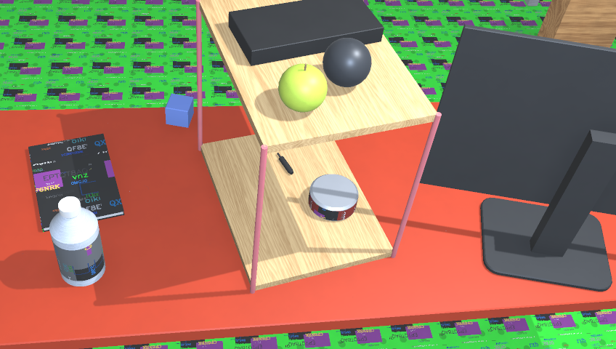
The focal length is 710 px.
How far from the camera would you say the cube near (179, 110) is (centimetres)?
133.3 centimeters, roughly.

Estimate the distance between the camera and the surface at (327, 134). Use centimetres.
It's roughly 92.0 centimeters from the lens.

The bottle near (77, 243) vs the can near (333, 197): is the first one farther from the camera?
Nope

